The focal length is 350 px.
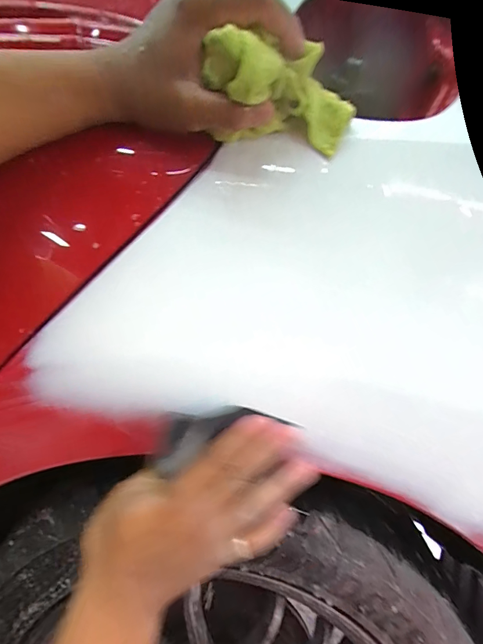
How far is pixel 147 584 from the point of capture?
24.4 cm

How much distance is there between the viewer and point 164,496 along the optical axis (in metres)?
0.251

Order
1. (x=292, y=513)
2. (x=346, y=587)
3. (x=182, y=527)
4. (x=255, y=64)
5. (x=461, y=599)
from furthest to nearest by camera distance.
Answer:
(x=461, y=599) → (x=346, y=587) → (x=292, y=513) → (x=182, y=527) → (x=255, y=64)

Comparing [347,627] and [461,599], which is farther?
[461,599]

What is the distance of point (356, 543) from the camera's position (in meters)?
0.317

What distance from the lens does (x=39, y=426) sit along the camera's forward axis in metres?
0.296

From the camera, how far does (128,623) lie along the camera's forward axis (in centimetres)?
23.1

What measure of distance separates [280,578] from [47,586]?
0.732 feet

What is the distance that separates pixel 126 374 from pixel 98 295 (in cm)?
8.5

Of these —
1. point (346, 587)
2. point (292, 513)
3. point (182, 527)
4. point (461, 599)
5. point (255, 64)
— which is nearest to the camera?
point (255, 64)

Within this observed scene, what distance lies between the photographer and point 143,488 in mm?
261

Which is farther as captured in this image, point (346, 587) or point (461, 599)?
point (461, 599)

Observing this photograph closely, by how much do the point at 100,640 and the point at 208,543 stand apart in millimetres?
85

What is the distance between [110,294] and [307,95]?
21.8cm

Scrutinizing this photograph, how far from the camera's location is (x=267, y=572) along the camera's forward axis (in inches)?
12.58

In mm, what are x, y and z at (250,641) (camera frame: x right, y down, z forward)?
(9, 324, 353)

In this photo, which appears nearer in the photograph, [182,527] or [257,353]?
[182,527]

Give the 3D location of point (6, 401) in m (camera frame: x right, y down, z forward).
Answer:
(-0.199, 0.068, 0.295)

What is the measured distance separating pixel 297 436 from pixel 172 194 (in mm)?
217

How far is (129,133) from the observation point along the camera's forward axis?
0.911ft

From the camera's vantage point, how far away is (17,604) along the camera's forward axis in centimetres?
34.3

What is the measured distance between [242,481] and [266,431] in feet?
0.137

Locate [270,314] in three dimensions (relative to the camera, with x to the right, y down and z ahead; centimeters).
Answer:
(3.0, -0.8, 36.0)
